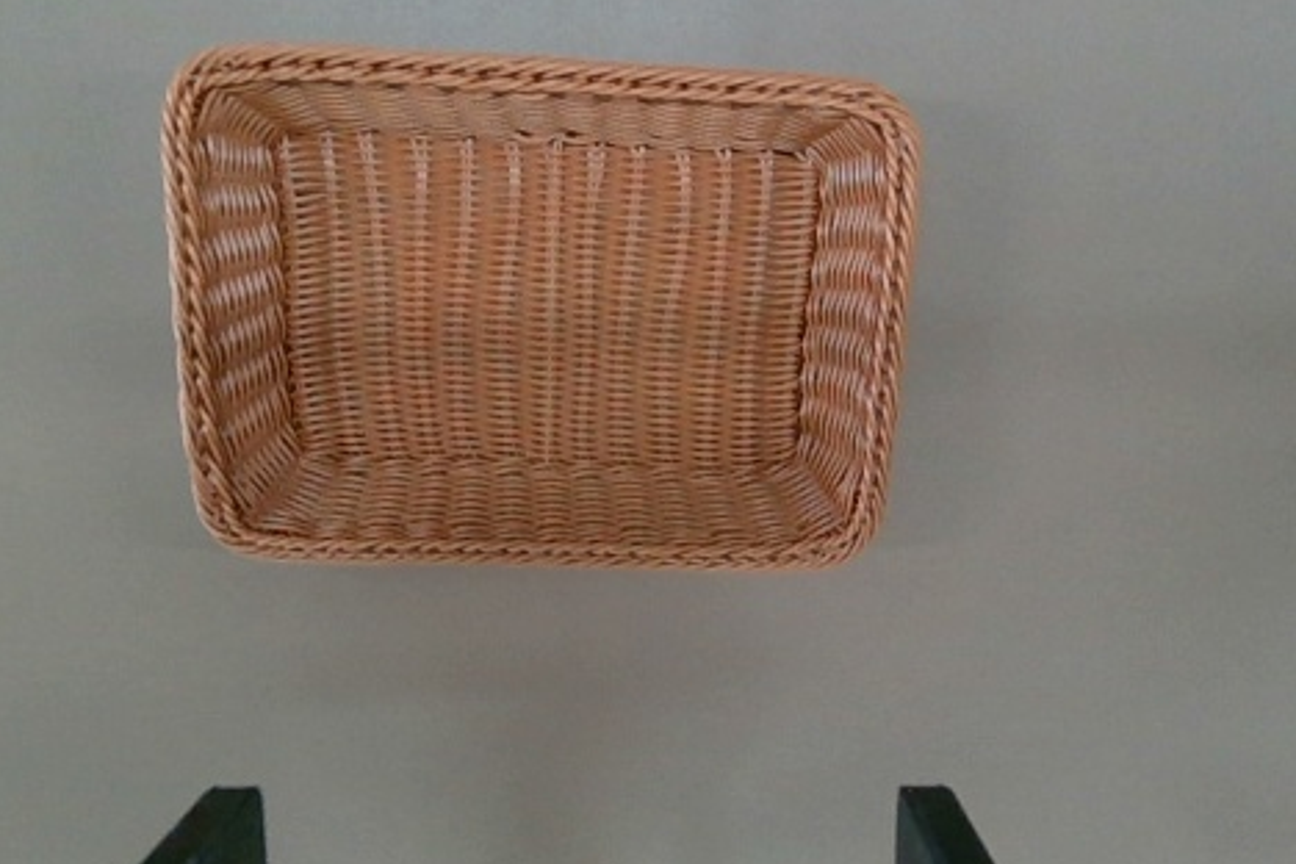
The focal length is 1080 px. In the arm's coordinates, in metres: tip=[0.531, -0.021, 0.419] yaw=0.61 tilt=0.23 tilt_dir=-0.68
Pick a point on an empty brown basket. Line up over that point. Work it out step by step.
Empty brown basket: at (200, 339)
Going straight down, the gripper lands at: (577, 280)
Gap right in the image ≈ -0.175 m
Gap up in the image ≈ -0.012 m
Image right, in the arm's axes = (cos(yaw), sin(yaw)) = (cos(0.61), sin(0.61)) = (0.820, 0.573)
Image up, in the arm's axes = (-sin(yaw), cos(yaw)) = (-0.573, 0.820)
Move = gap right · image right + gap up · image up = -0.175 · (0.820, 0.573) + (-0.012) · (-0.573, 0.820) = (-0.137, -0.110) m
Goal = tip + move = (0.531, -0.021) + (-0.137, -0.110) = (0.394, -0.131) m
Length of the move = √((-0.137)² + (-0.110)²) = 0.176 m
Lined up before moving (within 0.02 m)? 0.176 ≥ 0.02, so no
